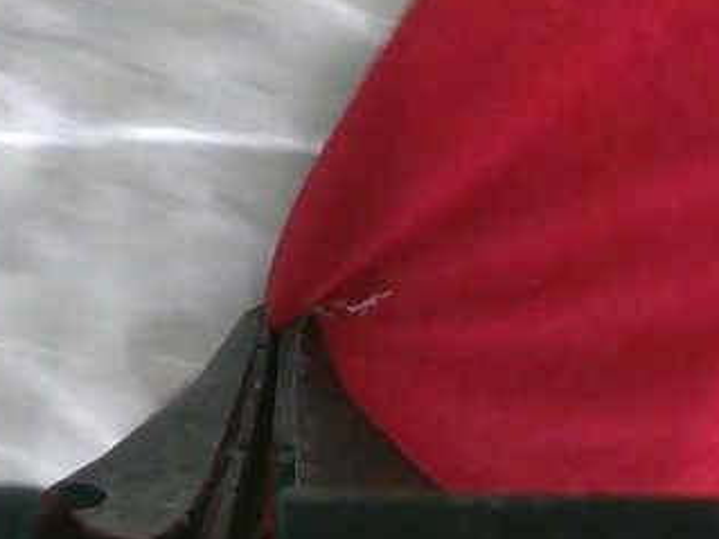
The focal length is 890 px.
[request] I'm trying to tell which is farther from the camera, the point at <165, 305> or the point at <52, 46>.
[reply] The point at <165, 305>, it's more distant.
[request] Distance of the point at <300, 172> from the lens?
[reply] That's 5.3 in.
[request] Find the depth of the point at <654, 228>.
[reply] That's 5.1 in.
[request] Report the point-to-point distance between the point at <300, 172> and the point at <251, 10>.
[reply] ~1.0 in
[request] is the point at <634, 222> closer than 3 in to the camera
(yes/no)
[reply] no
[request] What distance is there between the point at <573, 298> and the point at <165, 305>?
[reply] Estimated: 2.6 in.
